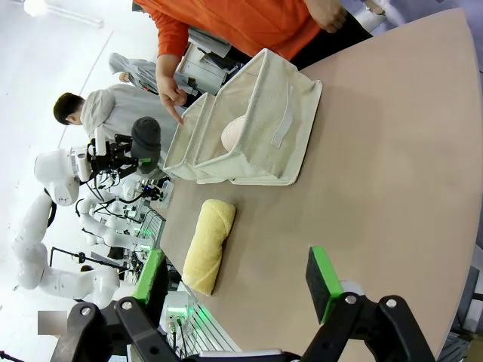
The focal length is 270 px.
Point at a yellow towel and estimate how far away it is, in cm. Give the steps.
Location: (207, 244)
Endpoints: (194, 290), (221, 200)
Apparent size = sqrt((221 - 194)^2 + (290 - 200)^2) = 94 px
Physical size: about 21.4 cm
Distance = focal length * physical size / apparent size = 270 * 21.4 / 94 = 61.5 cm
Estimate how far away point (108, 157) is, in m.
0.68
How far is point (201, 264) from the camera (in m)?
0.59
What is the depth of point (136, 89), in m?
1.48
